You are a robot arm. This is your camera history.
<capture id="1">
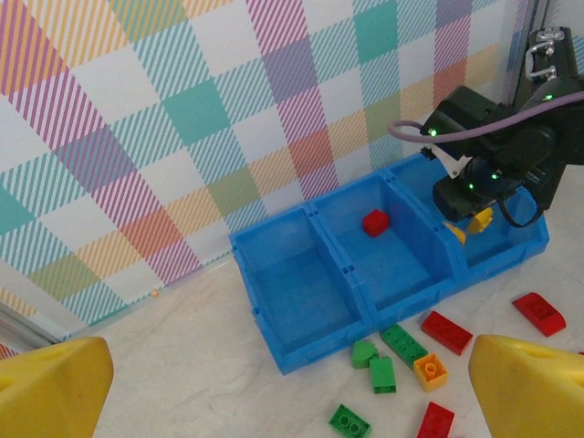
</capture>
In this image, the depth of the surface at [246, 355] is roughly 599 mm.
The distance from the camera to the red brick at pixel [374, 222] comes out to 680 mm.
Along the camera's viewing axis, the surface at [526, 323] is 524 mm out.
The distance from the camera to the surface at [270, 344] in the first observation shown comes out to 505 mm.
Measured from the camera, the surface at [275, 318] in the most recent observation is 627 mm away.
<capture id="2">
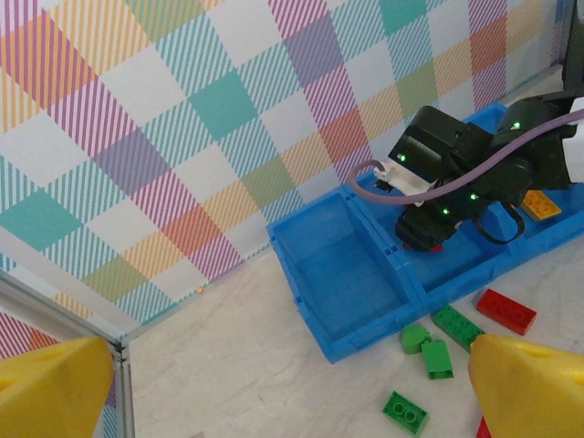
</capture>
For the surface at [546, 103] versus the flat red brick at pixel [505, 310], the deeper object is the flat red brick at pixel [505, 310].
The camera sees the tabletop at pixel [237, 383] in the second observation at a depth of 584 mm.
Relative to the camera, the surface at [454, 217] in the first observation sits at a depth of 508 mm.
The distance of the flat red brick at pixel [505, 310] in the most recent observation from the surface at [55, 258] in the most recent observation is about 712 mm.
